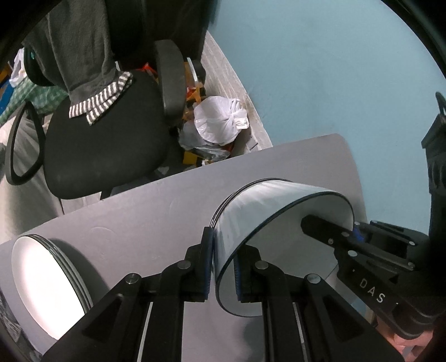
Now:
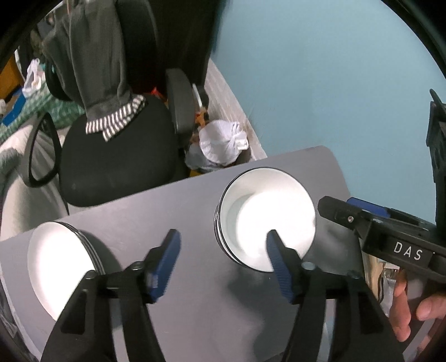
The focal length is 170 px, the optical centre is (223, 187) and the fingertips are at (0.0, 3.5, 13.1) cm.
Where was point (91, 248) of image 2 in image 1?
[67, 264]
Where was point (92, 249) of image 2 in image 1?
[69, 265]
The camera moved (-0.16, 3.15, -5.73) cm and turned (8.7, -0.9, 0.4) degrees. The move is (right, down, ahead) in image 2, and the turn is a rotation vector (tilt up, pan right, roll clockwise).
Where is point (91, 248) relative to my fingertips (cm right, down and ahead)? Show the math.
In image 1: (67, 264)
Lens distortion: too large to triangulate
Depth ≈ 17.0 cm
Right of the camera ≈ -18.1 cm
Down from the camera ≈ 8.4 cm
Offset = (right, down, depth) - fingertips = (-18.1, 8.4, 17.0) - (0.0, 3.5, 13.1) = (-18.1, 4.9, 3.9) cm
If I closed now, would that point be between the fingertips? no
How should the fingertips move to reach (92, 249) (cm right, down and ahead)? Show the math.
In image 1: (69, 265)
Lens distortion: too large to triangulate
Depth ≈ 17.3 cm
Right of the camera ≈ -18.0 cm
Down from the camera ≈ 8.5 cm
Offset = (right, down, depth) - fingertips = (-18.0, 8.5, 17.3) - (0.0, 3.5, 13.1) = (-18.0, 5.0, 4.2) cm
If I closed now, would that point be between the fingertips? no
